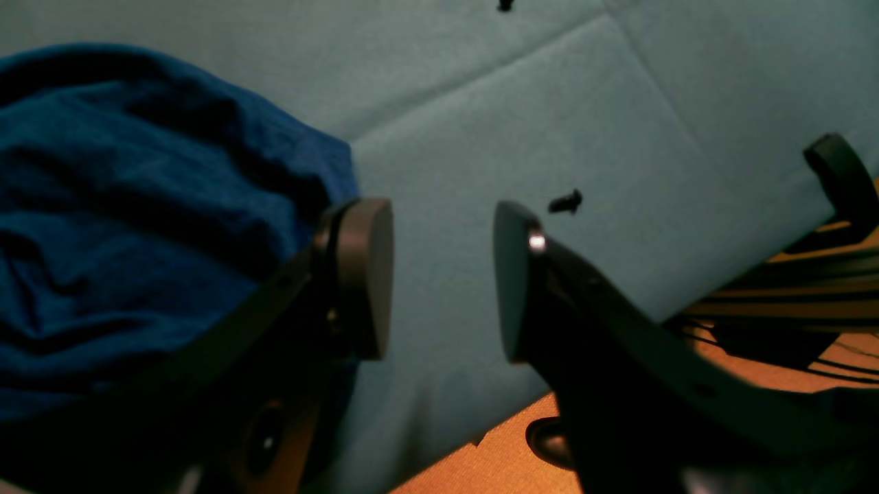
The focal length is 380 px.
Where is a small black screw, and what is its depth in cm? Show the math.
Position in the image: (568, 201)
Edge pixels: (551, 213), (582, 197)
Apparent size = √((582 - 551)² + (213 - 197)²) = 35 px
True size ≈ 1.9 cm
Depth = focal length · true size / apparent size = 380 · 1.9 / 35 = 20.6 cm
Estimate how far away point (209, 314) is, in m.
0.179
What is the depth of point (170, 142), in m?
0.185
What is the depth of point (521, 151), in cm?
20.7
